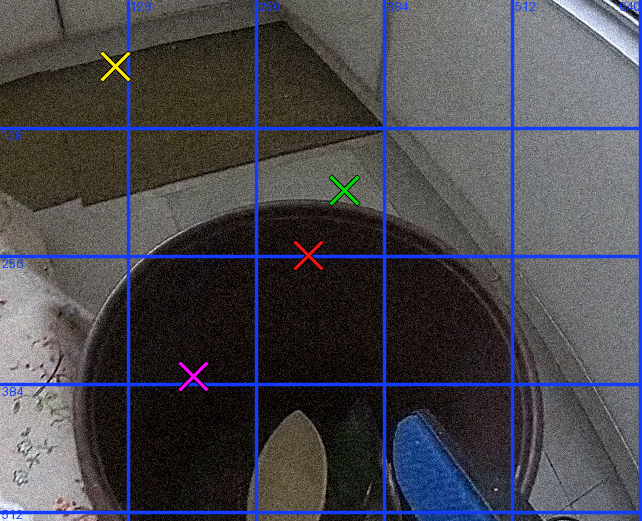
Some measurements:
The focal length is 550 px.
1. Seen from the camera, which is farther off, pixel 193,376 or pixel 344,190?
Pixel 344,190.
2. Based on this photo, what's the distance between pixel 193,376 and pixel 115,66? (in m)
0.766 m.
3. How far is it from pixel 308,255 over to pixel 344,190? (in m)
0.428 m.
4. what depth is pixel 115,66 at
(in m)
0.952 m.
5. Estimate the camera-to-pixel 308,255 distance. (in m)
0.383 m.
